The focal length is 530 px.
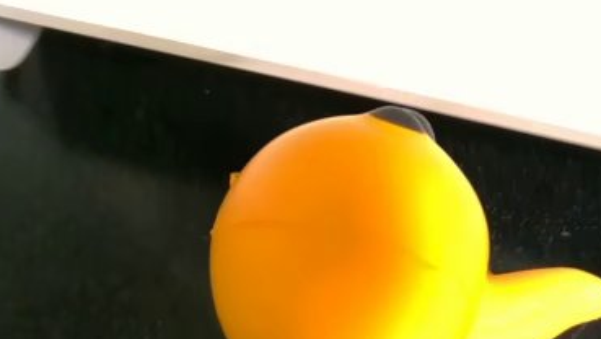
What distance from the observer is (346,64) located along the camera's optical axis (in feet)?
0.74

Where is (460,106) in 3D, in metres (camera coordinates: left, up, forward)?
(-0.065, 0.026, 0.215)

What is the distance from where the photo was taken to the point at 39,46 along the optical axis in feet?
1.20

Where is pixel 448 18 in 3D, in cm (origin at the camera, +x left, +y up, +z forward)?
(-6.6, 6.6, 23.2)

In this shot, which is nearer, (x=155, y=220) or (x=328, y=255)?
(x=328, y=255)

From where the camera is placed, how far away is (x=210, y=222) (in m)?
0.30

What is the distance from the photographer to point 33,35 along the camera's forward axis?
35.8cm

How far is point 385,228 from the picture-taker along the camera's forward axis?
74 millimetres

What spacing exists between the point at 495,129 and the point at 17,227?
287mm

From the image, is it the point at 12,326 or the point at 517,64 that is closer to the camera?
the point at 517,64

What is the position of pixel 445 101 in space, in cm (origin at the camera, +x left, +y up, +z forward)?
(-6.0, 2.8, 21.5)

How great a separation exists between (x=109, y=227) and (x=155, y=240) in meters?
0.03

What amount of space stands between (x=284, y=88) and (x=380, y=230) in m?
0.27

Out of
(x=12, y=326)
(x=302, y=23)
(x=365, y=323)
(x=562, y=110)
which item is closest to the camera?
(x=365, y=323)

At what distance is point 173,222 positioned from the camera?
0.30 m

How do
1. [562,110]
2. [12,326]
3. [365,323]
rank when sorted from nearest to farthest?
[365,323] → [562,110] → [12,326]

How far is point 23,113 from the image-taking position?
342mm

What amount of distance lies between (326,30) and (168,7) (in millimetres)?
75

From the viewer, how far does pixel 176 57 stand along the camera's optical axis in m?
0.35

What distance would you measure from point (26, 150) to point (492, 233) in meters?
0.28

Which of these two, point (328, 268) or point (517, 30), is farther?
point (517, 30)

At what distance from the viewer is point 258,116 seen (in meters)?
0.33

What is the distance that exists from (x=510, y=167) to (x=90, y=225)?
0.24 meters
